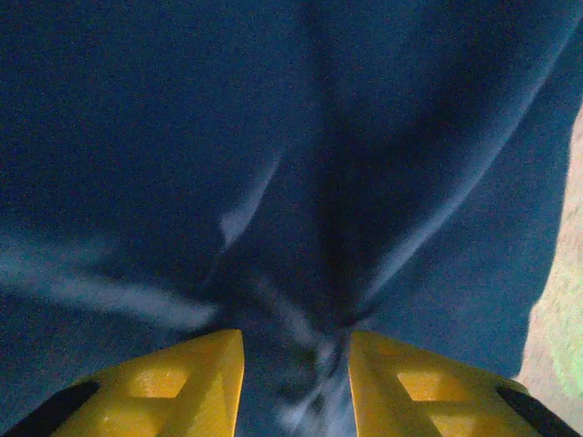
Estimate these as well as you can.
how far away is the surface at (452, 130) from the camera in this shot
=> ~10.6 centimeters
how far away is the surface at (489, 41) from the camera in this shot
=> ~10.1 centimeters
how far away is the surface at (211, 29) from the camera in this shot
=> ~7.5 centimeters
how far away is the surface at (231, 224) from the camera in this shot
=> ~9.2 centimeters
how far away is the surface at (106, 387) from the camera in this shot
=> ~6.3 centimeters
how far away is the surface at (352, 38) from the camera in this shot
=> ~8.7 centimeters
